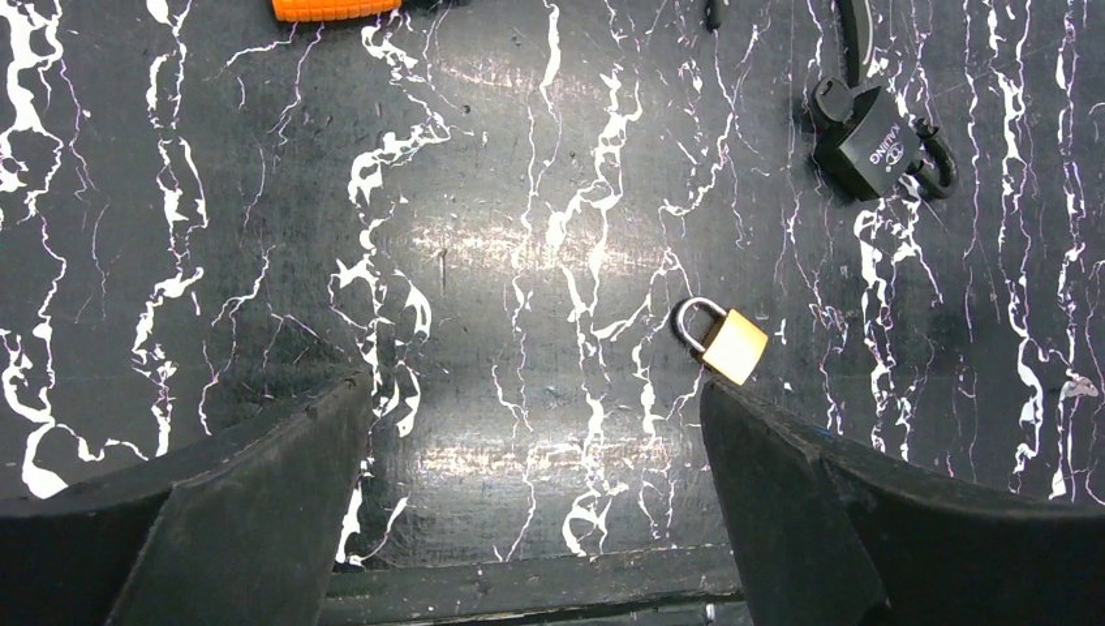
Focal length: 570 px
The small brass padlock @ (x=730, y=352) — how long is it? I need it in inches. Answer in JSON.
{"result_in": 2.3}
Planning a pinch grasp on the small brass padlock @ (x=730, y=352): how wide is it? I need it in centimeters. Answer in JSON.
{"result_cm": 3.6}
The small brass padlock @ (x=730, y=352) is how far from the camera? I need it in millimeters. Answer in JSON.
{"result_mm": 331}
